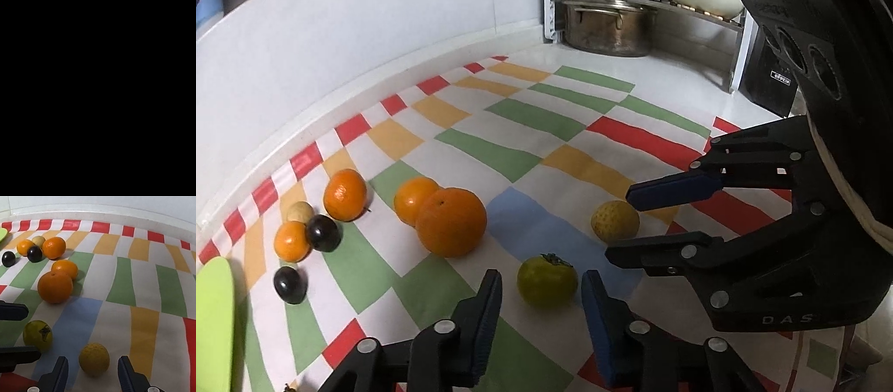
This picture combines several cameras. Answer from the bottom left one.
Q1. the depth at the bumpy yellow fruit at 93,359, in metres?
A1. It's roughly 0.120 metres from the lens.

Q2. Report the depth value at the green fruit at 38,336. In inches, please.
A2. Close to 5.1 inches.

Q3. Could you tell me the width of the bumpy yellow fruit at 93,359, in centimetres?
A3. My estimate is 2.6 centimetres.

